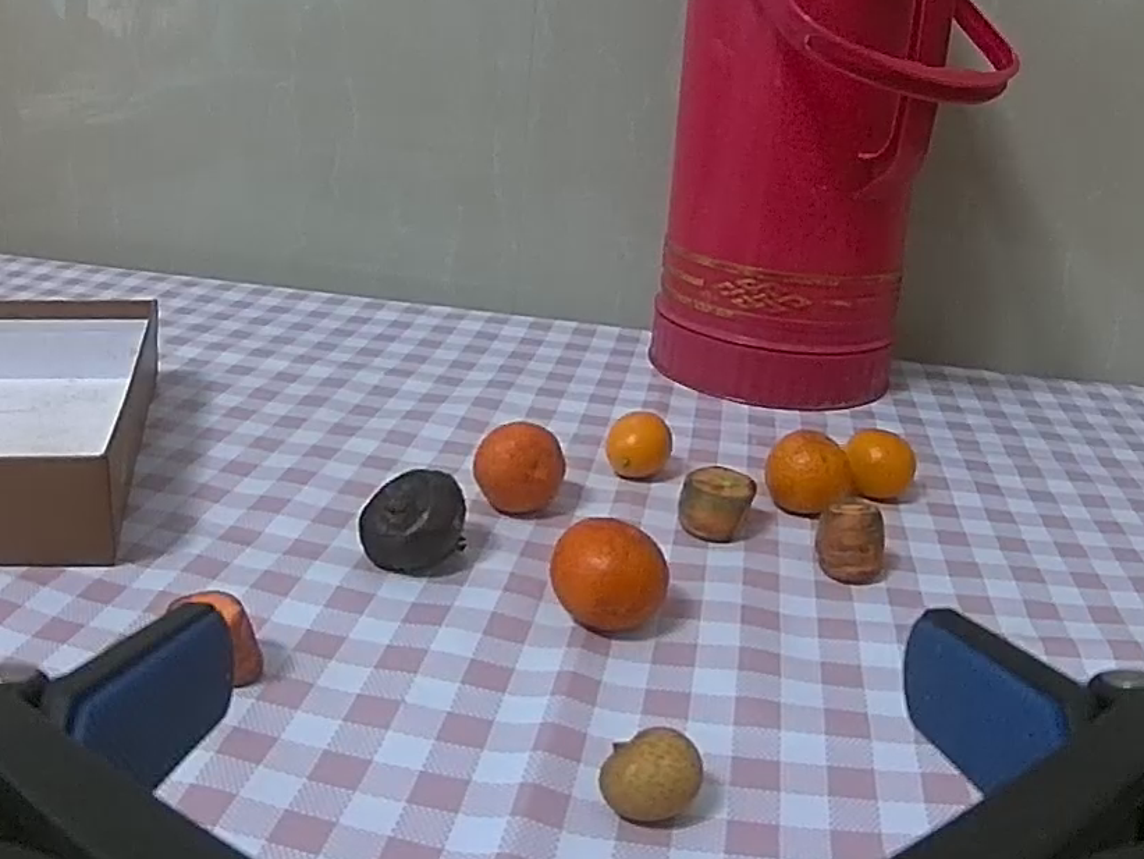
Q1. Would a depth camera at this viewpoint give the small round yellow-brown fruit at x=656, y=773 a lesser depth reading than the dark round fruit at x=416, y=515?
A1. Yes.

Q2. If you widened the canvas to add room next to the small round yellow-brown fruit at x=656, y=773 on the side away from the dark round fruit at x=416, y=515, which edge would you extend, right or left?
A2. Right.

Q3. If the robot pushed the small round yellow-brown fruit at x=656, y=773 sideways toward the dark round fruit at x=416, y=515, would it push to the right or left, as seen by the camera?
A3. Left.

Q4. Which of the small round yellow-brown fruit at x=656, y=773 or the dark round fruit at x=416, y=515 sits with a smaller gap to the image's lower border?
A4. The small round yellow-brown fruit.

